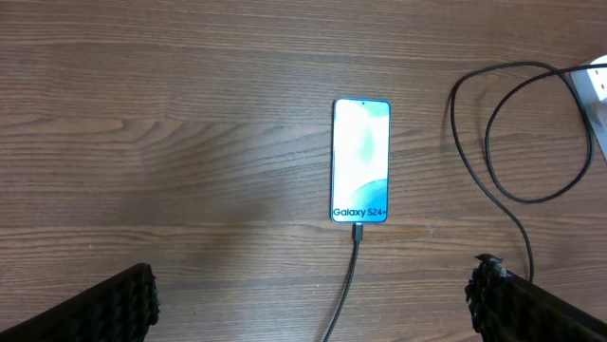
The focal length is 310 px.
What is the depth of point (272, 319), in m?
0.388
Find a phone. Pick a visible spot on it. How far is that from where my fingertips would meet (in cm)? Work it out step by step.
Where the fingertips would meet: pixel (301, 280), depth ≈ 9.5 cm
Phone: pixel (361, 115), depth ≈ 39.4 cm
Forward = object depth - fingertip depth = 39.4 - 9.5 = 29.9 cm
Right of the fingertips ≈ 7.4 cm
Down from the fingertips ≈ -10.5 cm
Distance = sqrt(forward^2 + right^2 + down^2) = sqrt(29.9^2 + 7.4^2 + (-10.5)^2) = 32.5 cm
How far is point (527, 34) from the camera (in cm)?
44.4
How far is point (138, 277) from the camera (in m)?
0.081
